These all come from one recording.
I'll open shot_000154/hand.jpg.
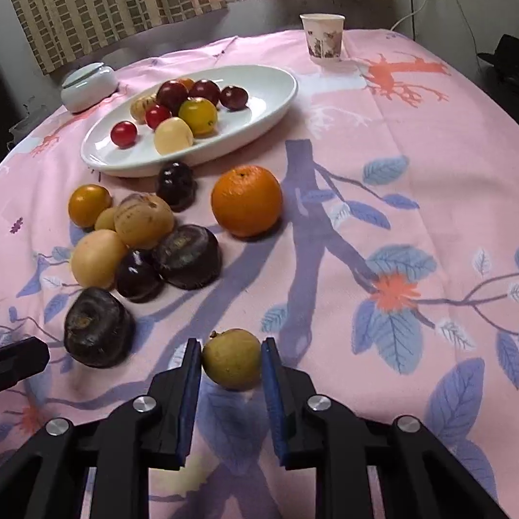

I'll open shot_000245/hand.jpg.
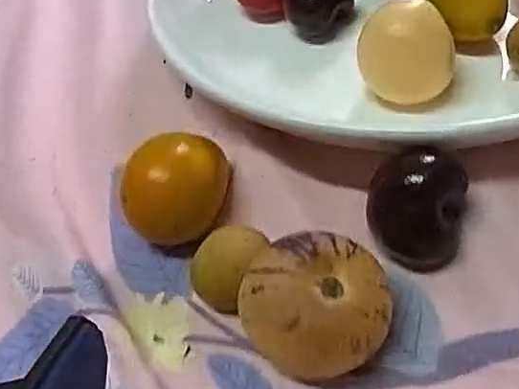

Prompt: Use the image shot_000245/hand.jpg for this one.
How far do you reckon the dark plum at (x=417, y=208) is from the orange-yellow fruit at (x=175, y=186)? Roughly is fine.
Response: Estimated: 3 inches.

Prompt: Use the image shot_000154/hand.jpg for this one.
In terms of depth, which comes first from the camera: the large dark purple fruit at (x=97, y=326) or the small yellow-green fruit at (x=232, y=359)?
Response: Should be the small yellow-green fruit.

